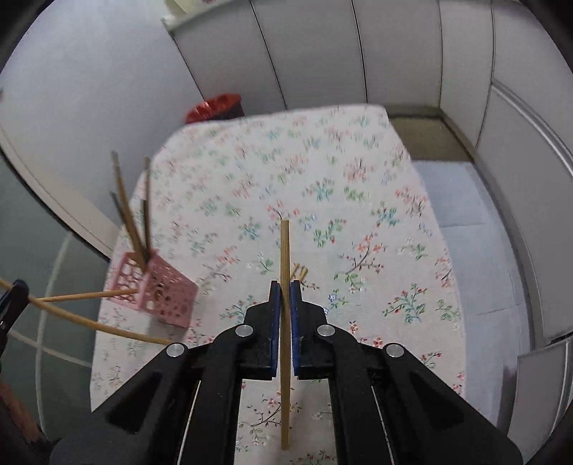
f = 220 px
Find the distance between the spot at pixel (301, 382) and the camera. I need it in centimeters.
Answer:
19.7 centimeters.
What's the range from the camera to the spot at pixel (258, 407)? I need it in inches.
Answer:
7.4 inches.
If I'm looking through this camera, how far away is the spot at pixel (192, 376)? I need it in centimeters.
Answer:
5.9 centimeters.
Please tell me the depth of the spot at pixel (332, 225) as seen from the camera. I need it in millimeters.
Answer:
301 millimeters.
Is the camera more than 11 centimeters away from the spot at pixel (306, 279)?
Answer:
Yes.
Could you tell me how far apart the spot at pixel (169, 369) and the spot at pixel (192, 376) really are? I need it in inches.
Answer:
0.5 inches.
